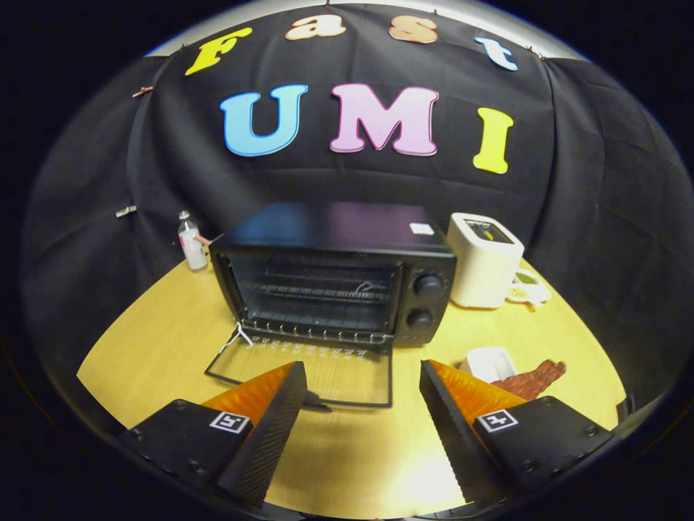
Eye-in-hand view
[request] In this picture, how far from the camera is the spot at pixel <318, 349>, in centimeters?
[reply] About 34.9 cm from the camera.
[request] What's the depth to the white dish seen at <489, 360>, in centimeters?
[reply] Somewhere near 26.4 cm.
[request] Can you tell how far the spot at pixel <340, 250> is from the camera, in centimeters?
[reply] The spot at pixel <340, 250> sits about 26.5 cm away.
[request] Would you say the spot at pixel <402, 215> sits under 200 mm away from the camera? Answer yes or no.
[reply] no
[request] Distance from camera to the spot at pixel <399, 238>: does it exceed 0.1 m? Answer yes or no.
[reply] yes
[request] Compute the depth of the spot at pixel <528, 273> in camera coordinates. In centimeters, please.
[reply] Estimated at 49.5 cm.
